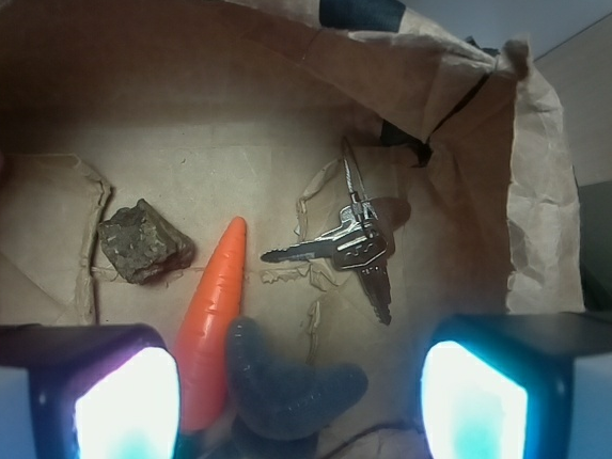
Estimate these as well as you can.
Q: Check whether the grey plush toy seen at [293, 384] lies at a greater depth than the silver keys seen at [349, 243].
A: No.
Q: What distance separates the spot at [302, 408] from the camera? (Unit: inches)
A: 5.2
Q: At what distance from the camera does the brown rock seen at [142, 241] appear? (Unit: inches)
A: 5.6
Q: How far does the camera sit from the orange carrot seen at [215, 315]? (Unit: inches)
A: 6.0
